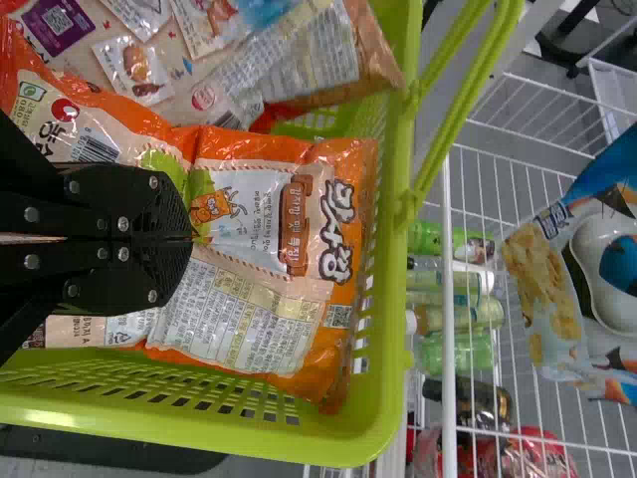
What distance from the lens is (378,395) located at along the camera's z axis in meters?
0.20

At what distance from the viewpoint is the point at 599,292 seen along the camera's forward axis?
0.34 metres

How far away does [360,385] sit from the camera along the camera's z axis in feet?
0.71

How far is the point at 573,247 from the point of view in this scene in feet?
1.21

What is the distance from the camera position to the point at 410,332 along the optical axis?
65.3cm

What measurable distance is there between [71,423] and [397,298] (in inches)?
6.57

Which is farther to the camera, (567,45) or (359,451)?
(567,45)

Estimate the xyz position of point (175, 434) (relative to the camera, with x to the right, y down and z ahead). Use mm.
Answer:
(-65, 87, 171)

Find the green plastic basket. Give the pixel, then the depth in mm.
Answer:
(383, 423), 188 mm

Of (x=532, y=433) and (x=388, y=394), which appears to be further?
(x=532, y=433)

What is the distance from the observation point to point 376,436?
0.604 ft

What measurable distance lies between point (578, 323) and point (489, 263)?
357 mm

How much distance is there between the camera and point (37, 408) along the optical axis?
0.17 metres

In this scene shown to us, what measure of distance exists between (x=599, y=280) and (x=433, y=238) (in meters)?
0.37

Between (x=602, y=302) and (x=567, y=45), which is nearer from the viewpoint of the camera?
(x=602, y=302)

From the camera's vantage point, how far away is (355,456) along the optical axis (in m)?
0.18

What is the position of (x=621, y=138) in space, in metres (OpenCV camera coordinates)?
(0.284, -0.093, 0.370)
